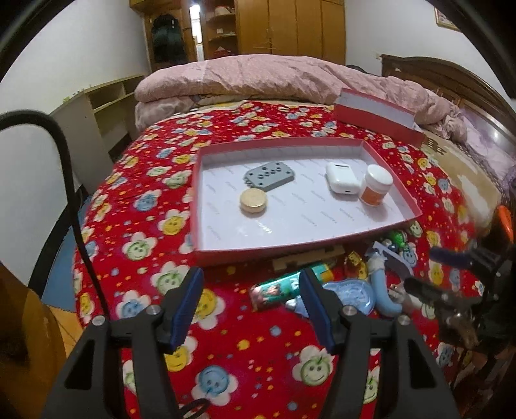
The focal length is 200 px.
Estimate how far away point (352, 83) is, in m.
0.632
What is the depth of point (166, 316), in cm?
7.2
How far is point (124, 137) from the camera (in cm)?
171.1
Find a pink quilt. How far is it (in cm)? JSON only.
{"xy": [274, 77], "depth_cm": 62.8}
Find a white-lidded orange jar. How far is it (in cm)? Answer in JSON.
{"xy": [375, 190], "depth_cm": 20.9}
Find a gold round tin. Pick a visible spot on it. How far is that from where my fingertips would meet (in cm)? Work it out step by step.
Where the fingertips would meet: pixel (249, 271), depth ≈ 13.1 cm
Gold round tin: pixel (253, 201), depth ≈ 22.3 cm
Forward = object depth − fingertip depth = 22.3 − 13.1 = 9.2 cm
Right of the fingertips ≈ 0.5 cm
Down from the fingertips ≈ -5.6 cm
Distance = √(forward² + right² + down²) = √(9.2² + 0.5² + (-5.6)²) = 10.8 cm
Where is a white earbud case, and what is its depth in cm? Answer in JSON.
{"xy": [341, 178], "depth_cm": 23.4}
